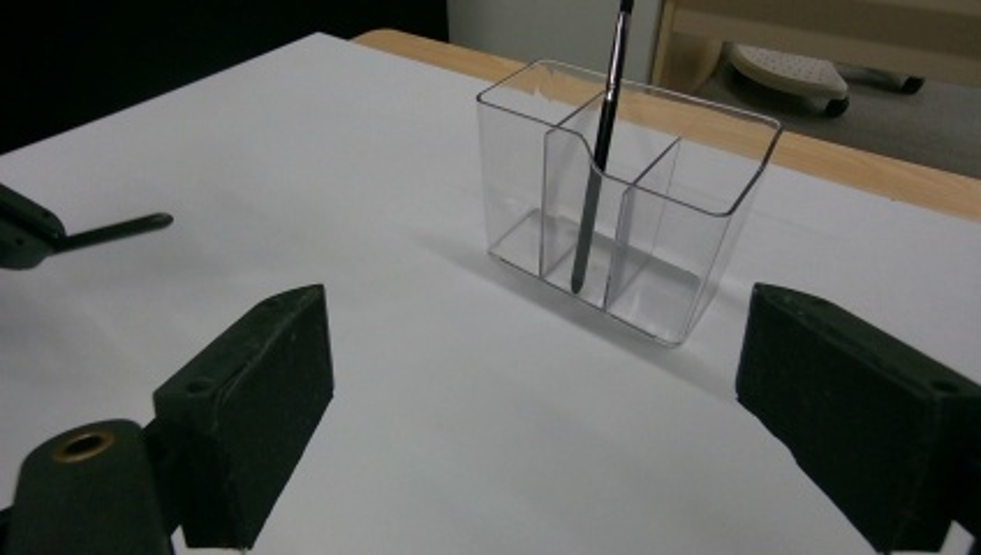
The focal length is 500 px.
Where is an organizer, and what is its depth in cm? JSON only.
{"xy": [692, 144], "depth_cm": 24.4}
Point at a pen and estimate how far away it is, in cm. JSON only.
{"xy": [607, 114], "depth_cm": 25.0}
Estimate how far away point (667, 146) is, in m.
0.256
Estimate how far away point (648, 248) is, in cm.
22.6
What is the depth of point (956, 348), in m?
0.248
